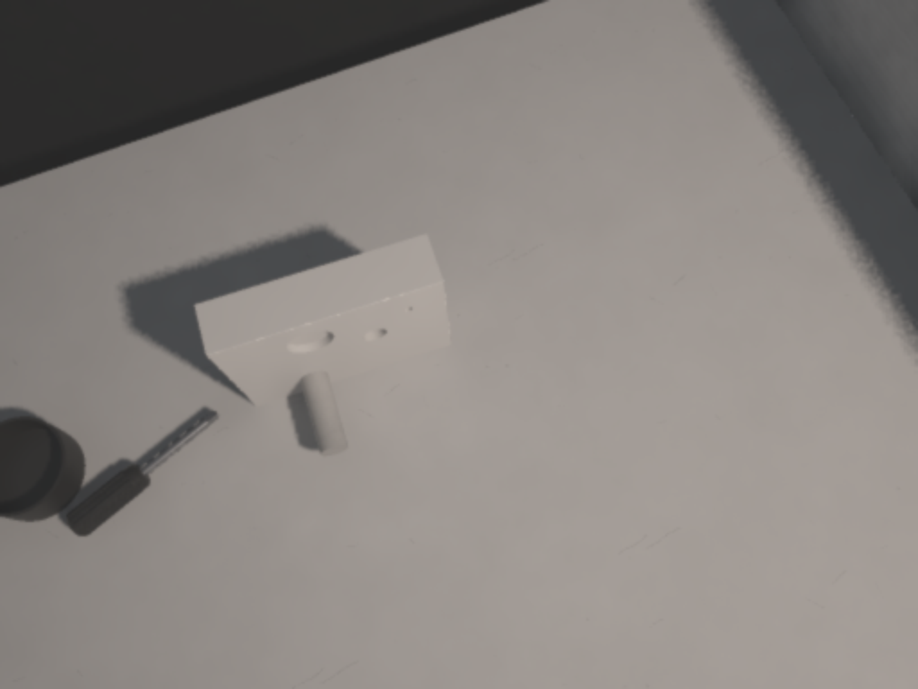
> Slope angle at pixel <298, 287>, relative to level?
Approximately 0 deg
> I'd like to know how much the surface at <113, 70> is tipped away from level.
Approximately 90 deg
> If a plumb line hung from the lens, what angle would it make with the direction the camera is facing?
Approximately 20 deg
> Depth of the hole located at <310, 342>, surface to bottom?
Approximately 0.6cm
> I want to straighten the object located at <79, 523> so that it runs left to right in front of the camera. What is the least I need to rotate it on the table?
Approximately 41 deg
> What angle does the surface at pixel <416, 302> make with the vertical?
Approximately 0 deg
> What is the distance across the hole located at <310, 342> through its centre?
Approximately 3.4cm
